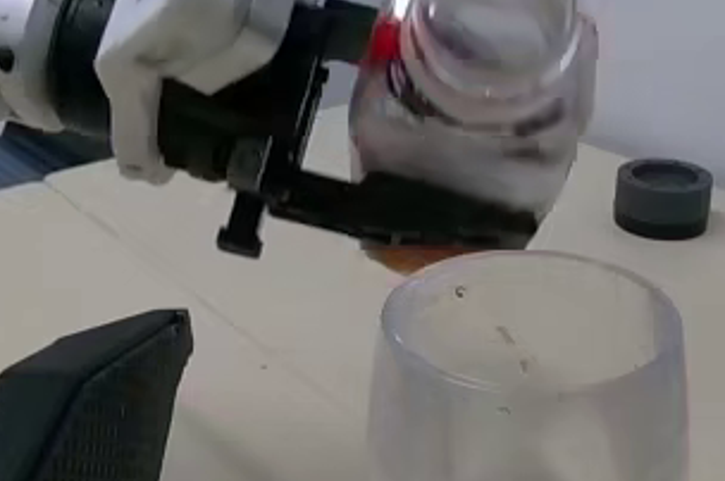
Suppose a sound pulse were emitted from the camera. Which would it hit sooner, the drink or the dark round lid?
The drink.
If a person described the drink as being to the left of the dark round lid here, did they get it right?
Yes.
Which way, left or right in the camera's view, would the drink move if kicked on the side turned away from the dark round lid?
Right.
